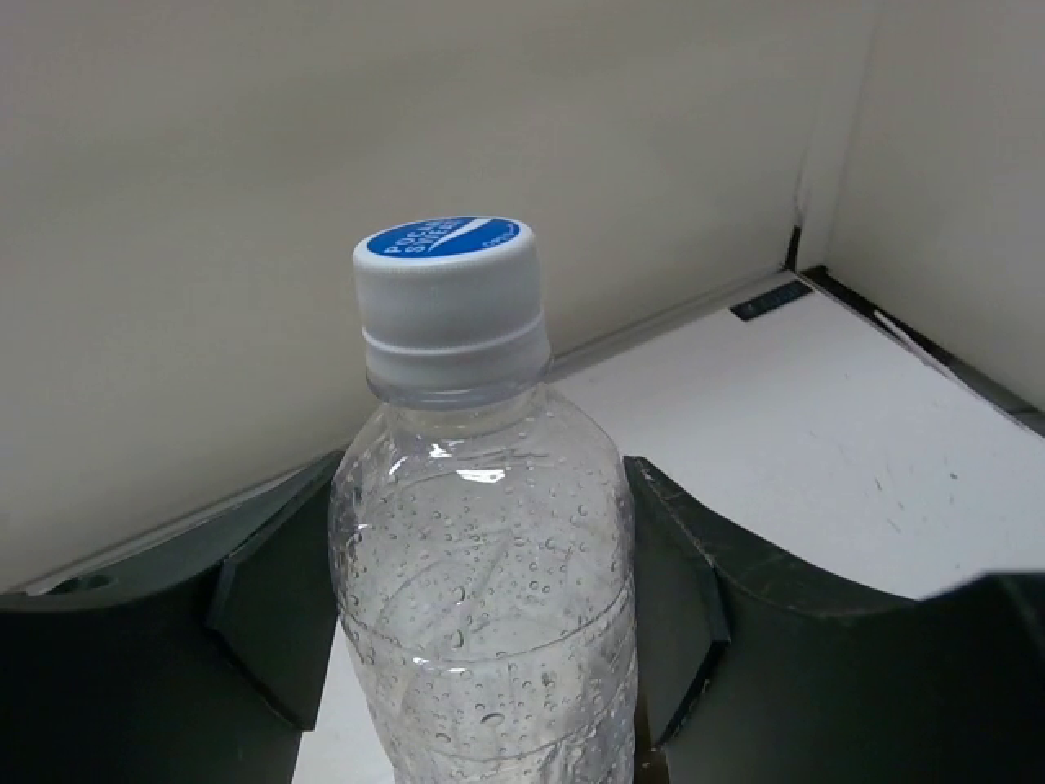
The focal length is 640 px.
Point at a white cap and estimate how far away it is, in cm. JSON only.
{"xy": [448, 286], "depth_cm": 10.5}
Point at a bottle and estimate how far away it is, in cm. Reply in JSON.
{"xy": [484, 538], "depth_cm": 11.7}
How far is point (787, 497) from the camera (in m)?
0.607
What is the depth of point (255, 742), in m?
0.092
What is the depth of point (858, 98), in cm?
72.9
